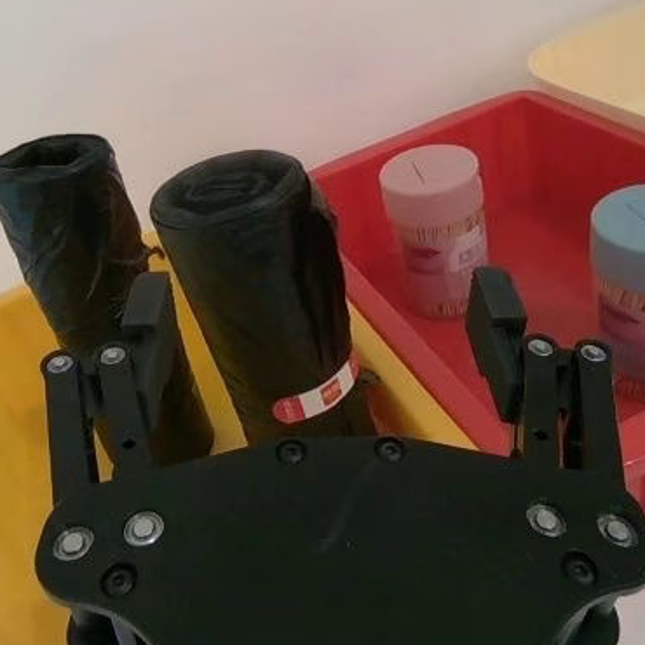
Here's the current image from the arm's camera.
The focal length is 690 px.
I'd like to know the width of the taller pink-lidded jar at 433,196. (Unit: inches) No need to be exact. 2 in
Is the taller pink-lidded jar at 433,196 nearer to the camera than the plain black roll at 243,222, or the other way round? The plain black roll
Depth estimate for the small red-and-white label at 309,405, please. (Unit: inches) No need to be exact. 9 in
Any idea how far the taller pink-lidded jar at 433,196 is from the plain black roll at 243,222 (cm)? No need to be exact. 16 cm
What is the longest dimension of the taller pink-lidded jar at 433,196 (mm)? 92 mm
